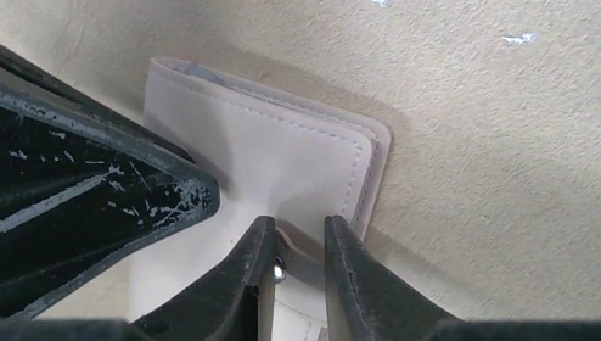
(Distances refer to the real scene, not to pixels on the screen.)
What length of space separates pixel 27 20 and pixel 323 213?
0.131 m

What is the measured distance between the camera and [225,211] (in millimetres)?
161

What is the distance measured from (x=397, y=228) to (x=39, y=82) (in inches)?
4.08

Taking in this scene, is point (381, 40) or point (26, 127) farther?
point (381, 40)

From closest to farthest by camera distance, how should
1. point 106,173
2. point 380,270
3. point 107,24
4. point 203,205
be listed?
point 380,270, point 106,173, point 203,205, point 107,24

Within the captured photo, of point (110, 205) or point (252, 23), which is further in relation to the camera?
point (252, 23)

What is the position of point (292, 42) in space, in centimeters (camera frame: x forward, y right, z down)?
(15.3, -0.2, -3.7)

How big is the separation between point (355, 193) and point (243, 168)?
33 millimetres

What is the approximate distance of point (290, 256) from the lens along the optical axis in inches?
6.15

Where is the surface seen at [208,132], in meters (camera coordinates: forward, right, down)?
(0.154, -0.027, -0.011)

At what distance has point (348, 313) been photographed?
0.267ft

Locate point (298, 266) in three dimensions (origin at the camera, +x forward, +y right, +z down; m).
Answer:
(0.157, -0.001, 0.028)

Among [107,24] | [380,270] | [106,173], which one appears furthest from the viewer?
[107,24]

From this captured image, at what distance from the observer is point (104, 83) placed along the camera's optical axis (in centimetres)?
18.5

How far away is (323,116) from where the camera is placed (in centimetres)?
14.8

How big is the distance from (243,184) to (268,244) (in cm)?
3.4

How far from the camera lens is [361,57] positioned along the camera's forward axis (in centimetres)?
14.6

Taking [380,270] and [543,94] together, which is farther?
[543,94]

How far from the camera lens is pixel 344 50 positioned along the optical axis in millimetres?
148

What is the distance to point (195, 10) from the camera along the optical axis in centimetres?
16.2

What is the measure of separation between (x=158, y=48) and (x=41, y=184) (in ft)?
0.236

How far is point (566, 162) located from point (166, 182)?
102mm

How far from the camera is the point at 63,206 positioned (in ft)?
0.392
